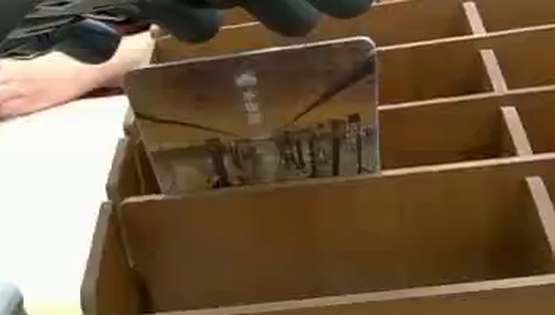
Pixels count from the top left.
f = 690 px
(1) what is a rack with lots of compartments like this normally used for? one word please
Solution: storage
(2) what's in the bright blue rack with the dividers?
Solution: the rack is brown, not blue; it has a card in it
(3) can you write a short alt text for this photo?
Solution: a card with a printed scene stands in a brown divided rack, with dark gripper fingers above it.
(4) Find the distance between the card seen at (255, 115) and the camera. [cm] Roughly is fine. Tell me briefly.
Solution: Maybe 14 cm.
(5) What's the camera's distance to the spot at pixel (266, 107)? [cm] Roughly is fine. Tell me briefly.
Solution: The spot at pixel (266, 107) sits about 14 cm away.
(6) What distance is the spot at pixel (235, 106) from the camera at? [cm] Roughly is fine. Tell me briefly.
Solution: Close to 14 cm.
